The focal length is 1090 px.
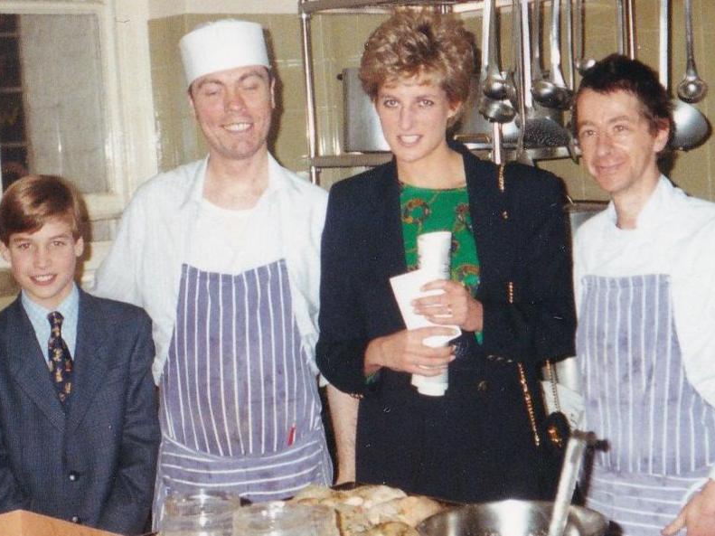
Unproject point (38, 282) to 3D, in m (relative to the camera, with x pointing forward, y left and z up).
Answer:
(2.29, 0.67, -0.03)

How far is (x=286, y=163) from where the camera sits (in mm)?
3749

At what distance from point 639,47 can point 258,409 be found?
5.93 ft

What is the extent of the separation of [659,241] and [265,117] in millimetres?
841

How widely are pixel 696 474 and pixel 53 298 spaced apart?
134cm

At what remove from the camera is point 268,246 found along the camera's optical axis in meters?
2.27

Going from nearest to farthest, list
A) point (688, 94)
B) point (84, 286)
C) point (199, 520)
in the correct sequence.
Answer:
point (199, 520)
point (688, 94)
point (84, 286)

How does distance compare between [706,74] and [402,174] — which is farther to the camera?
[706,74]

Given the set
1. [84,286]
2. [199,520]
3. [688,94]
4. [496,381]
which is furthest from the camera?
[84,286]

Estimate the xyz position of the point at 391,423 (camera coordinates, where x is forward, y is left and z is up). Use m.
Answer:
(2.04, -0.06, -0.29)

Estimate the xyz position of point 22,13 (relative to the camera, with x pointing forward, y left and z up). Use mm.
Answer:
(3753, 1155, 878)

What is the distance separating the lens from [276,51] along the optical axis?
3.72 meters

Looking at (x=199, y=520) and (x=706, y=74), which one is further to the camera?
(x=706, y=74)

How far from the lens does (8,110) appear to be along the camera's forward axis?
376cm

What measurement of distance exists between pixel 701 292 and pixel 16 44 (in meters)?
2.68

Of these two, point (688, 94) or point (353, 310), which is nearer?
point (353, 310)

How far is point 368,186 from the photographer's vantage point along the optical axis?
2119 millimetres

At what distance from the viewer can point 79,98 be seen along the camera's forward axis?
153 inches

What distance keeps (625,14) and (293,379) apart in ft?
4.99

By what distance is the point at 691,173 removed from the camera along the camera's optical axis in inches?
126

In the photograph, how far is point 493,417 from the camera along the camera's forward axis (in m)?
2.01

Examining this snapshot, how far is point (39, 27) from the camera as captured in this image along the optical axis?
3794mm

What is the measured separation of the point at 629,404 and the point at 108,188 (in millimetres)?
2477
